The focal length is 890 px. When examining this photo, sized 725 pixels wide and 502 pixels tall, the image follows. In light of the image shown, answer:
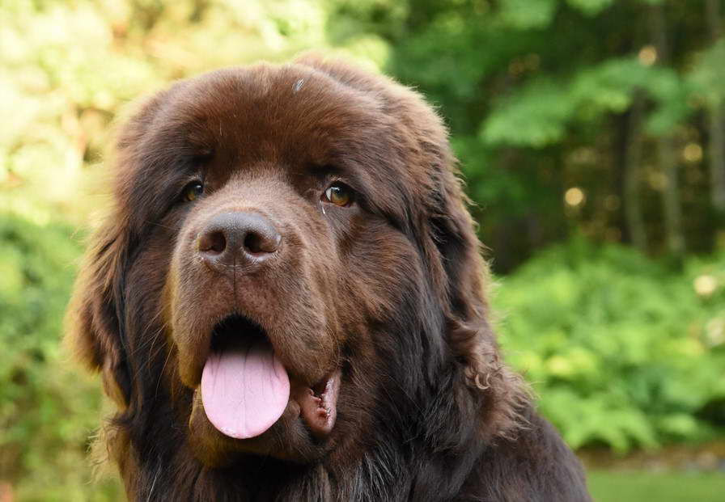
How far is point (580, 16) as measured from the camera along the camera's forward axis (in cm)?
1516

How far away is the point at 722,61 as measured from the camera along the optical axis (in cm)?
1182

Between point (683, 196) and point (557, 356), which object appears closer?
point (557, 356)

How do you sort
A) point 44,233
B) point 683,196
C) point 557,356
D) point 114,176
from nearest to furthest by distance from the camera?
1. point 114,176
2. point 44,233
3. point 557,356
4. point 683,196

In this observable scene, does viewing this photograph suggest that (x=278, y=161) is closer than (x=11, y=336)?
Yes

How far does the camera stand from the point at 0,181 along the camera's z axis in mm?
11102

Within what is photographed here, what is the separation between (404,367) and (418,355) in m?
0.06

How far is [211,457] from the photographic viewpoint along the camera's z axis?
2.78 m

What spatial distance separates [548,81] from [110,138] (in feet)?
36.3

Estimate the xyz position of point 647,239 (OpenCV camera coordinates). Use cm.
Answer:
(640, -25, 1989)

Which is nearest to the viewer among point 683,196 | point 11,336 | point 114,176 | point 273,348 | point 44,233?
point 273,348

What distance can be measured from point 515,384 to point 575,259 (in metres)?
11.4

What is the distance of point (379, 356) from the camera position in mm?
2947

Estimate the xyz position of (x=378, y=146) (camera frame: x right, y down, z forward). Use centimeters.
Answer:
(5, -35, 299)

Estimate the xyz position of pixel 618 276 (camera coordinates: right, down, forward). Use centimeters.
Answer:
(383, 39, 1325)

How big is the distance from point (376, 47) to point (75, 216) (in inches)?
215

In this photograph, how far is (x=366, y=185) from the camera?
9.61 ft

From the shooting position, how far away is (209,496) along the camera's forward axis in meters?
2.94

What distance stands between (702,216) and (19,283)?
13.8 meters

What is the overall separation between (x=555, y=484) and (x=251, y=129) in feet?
5.29

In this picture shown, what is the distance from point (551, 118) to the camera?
1316 cm

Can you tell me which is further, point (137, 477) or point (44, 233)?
point (44, 233)

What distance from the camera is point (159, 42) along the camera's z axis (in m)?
14.1
